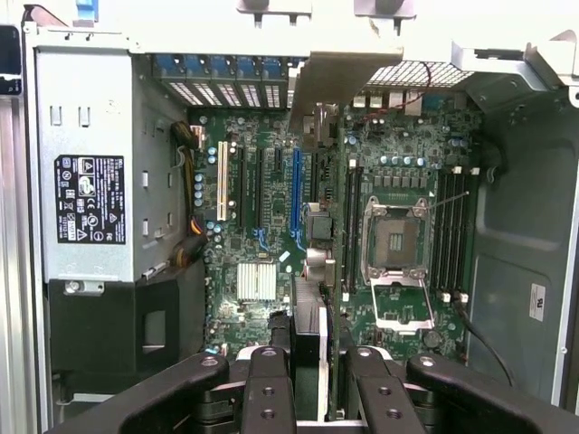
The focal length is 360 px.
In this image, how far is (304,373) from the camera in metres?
0.12

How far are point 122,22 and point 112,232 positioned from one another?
149mm

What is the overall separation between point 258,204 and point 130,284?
0.557 feet

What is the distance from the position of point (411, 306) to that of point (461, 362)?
0.303ft

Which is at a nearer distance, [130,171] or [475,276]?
[130,171]

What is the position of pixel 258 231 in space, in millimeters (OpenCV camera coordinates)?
(-34, 12, 397)

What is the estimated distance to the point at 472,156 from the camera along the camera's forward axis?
0.40 m

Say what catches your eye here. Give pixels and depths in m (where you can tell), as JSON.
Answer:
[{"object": "motherboard", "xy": [271, 217], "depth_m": 0.404}, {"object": "gpu", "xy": [308, 317]}, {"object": "open processor socket", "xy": [396, 237], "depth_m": 0.406}, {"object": "pale metal bracket", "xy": [330, 87]}]

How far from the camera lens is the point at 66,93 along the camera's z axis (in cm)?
25.0

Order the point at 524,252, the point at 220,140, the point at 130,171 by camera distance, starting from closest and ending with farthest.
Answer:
the point at 130,171
the point at 524,252
the point at 220,140

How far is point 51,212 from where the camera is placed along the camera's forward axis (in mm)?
256

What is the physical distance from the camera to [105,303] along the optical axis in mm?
263

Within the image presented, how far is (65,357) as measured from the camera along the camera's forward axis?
267 mm

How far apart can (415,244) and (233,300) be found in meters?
0.22

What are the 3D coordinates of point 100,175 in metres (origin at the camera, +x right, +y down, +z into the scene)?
(-0.135, -0.033, 0.255)

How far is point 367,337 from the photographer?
416mm

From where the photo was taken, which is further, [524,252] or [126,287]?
[524,252]

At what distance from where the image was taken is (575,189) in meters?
0.26
